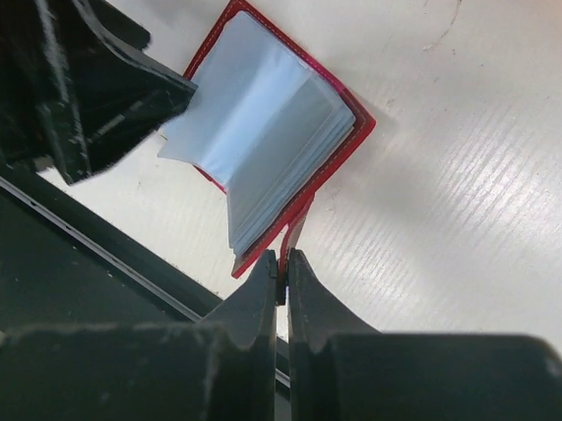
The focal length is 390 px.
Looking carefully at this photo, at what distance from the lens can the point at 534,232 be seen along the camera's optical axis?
0.668ft

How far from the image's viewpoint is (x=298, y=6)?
22.3cm

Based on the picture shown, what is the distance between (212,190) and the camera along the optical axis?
0.266m

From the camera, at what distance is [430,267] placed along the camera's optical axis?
8.89 inches

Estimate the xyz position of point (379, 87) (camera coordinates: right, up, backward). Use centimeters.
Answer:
(5.6, 7.0, -21.6)

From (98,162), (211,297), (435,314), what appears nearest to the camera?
(98,162)

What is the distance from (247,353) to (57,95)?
0.139 metres

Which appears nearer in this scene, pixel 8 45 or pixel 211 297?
pixel 8 45

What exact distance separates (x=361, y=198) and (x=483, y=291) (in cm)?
8.8

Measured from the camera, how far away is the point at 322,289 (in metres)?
0.101

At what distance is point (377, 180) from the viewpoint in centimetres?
22.7

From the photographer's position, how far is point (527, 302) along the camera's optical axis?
211mm

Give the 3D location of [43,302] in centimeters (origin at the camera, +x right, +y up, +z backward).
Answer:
(-21.0, -8.2, -34.1)

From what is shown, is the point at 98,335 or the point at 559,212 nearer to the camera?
the point at 98,335

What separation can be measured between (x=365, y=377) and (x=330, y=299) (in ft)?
0.209

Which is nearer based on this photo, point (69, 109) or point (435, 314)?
point (69, 109)

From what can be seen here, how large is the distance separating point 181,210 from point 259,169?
9.1cm

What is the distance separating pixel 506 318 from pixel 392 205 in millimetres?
92

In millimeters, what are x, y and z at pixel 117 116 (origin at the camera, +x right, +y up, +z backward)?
(-75, 43, -177)

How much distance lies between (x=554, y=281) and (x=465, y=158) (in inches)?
3.26

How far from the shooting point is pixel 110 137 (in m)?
0.183

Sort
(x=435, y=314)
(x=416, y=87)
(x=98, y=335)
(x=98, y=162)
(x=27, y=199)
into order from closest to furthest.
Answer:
(x=98, y=335)
(x=98, y=162)
(x=416, y=87)
(x=435, y=314)
(x=27, y=199)

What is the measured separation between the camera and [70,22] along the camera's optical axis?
0.132 metres
